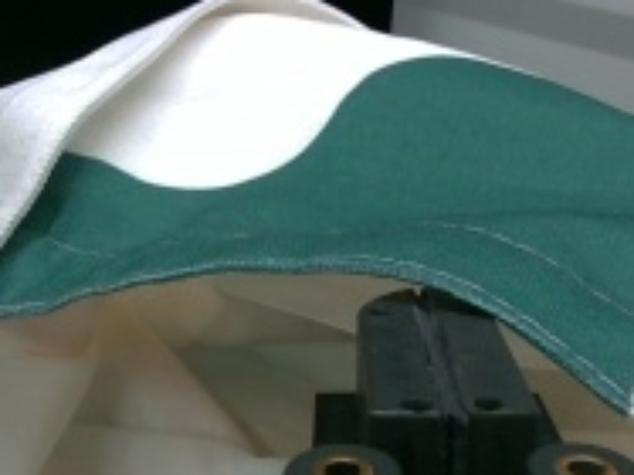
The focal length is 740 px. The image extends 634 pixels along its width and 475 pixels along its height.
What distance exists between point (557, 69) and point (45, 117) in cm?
146.0

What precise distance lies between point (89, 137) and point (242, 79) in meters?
0.04

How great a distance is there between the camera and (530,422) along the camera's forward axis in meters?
0.08

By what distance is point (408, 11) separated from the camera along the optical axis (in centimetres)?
168.6

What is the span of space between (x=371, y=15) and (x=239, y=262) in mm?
1538

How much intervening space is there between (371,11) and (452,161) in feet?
4.85

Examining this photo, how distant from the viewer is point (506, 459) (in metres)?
0.08

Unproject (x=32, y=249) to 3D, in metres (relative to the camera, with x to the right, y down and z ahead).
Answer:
(-0.062, 0.003, 0.166)

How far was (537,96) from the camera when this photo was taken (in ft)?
0.63

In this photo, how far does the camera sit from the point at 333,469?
7.1 centimetres

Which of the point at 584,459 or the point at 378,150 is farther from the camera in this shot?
the point at 378,150

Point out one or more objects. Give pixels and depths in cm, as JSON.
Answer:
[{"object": "tote bag", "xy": [449, 154], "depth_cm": 18.0}]

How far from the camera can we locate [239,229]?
16.3 centimetres

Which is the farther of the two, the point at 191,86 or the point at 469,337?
the point at 191,86

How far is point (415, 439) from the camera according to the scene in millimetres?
77

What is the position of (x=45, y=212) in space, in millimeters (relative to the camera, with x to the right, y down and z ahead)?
(-62, -5, 174)

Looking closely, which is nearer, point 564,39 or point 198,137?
point 198,137

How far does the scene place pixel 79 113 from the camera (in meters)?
0.18
